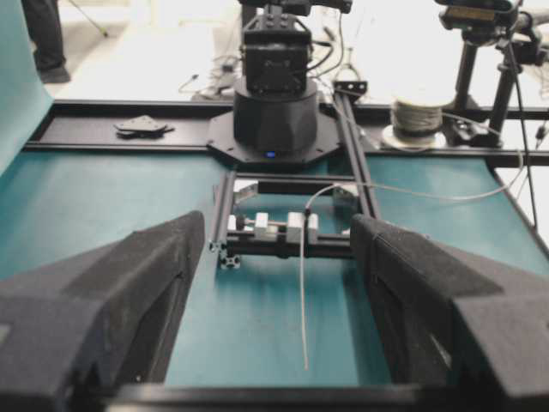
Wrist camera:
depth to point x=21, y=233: 63 cm
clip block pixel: x=288, y=230
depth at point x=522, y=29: 76 cm
